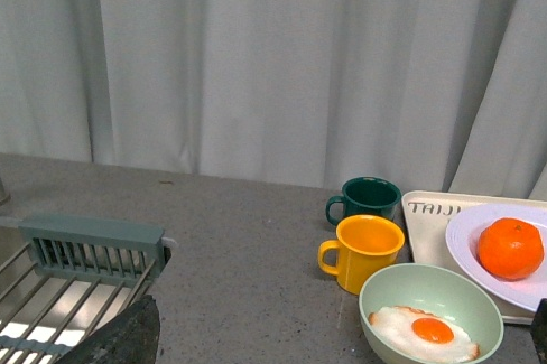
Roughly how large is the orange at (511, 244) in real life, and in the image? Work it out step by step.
Real span ≈ 7.0 cm
Endpoints: (501, 276), (520, 221)
Apparent span = √((520 − 501)² + (276 − 221)²) = 58 px
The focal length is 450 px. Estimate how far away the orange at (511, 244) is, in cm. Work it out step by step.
Distance = focal length × real span / apparent span = 450 × 7.0 / 58 = 54.3 cm
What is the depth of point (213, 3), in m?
0.590
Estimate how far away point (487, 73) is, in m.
0.600
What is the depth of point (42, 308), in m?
0.572
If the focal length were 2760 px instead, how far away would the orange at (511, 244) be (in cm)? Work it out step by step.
Distance = focal length × real span / apparent span = 2760 × 7.0 / 58 = 333.1 cm
